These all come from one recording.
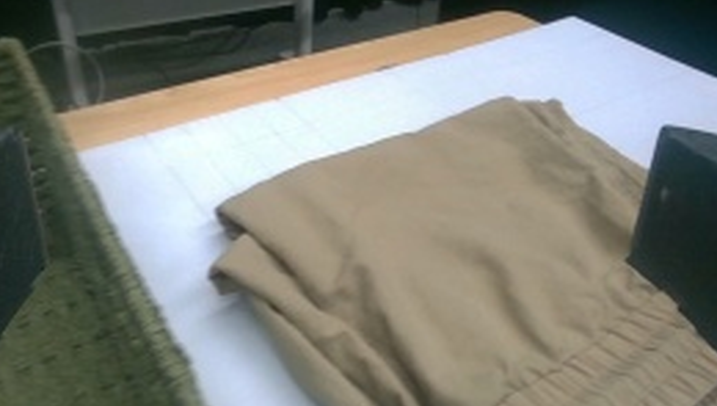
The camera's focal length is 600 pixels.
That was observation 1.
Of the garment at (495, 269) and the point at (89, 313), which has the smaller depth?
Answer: Of the garment at (495, 269) and the point at (89, 313), the one in front from the camera's view is the point at (89, 313).
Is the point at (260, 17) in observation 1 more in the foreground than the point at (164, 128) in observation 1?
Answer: No
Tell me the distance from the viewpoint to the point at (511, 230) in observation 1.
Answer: The distance between the lens and the point at (511, 230) in observation 1 is 16.1 inches.
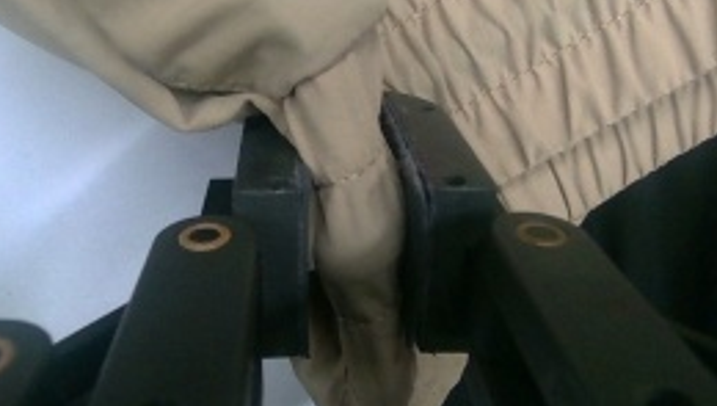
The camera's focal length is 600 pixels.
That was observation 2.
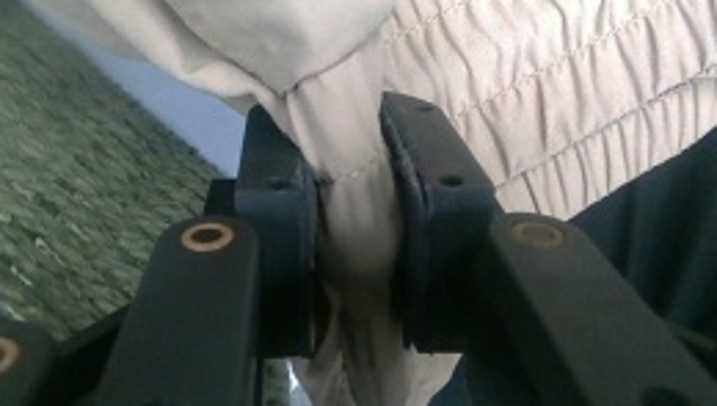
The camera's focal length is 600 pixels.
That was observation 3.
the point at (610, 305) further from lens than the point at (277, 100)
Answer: No
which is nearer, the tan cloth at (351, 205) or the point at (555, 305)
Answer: When the tan cloth at (351, 205) and the point at (555, 305) are compared by distance to the camera, the closer is the point at (555, 305).
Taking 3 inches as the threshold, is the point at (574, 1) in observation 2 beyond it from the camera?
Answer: Yes
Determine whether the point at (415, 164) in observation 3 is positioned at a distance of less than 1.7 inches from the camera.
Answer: No
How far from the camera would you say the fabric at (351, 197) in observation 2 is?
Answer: The depth at the fabric at (351, 197) in observation 2 is 3.5 inches.
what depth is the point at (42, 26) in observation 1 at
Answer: The point at (42, 26) in observation 1 is at a depth of 58.6 inches.
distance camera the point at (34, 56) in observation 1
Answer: The photo places the point at (34, 56) in observation 1 at a depth of 59.6 inches.
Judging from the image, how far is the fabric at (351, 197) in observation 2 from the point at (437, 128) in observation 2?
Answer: The vector from the fabric at (351, 197) in observation 2 to the point at (437, 128) in observation 2 has a length of 0.8 inches.
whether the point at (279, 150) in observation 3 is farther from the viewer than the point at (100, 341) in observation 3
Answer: Yes
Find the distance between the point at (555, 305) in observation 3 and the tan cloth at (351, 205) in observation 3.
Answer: The distance of the point at (555, 305) in observation 3 from the tan cloth at (351, 205) in observation 3 is about 1.4 inches.
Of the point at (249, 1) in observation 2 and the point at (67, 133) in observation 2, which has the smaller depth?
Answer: Of the point at (67, 133) in observation 2 and the point at (249, 1) in observation 2, the one nearer the lens is the point at (249, 1) in observation 2.
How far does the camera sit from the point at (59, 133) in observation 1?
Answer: The distance between the lens and the point at (59, 133) in observation 1 is 10.0 inches.
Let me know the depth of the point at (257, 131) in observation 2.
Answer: The point at (257, 131) in observation 2 has a depth from the camera of 3.8 inches.
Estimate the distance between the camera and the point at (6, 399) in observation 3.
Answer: The estimated depth of the point at (6, 399) in observation 3 from the camera is 2.1 inches.
